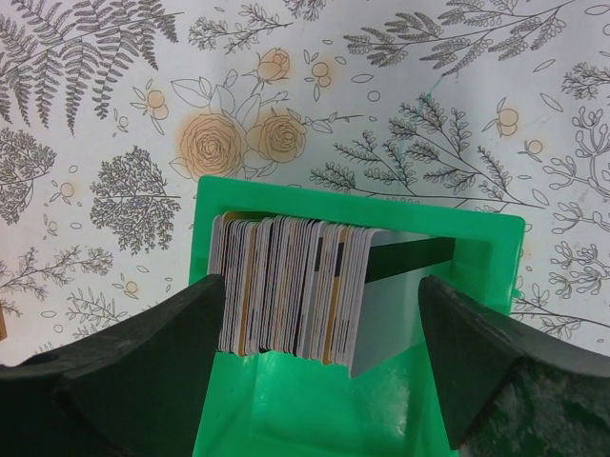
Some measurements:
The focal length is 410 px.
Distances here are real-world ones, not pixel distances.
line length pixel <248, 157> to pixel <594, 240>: 18.8 cm
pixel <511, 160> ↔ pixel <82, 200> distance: 24.8 cm
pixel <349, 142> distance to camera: 22.2 cm
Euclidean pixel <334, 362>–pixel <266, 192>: 6.8 cm
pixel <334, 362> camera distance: 15.4 cm
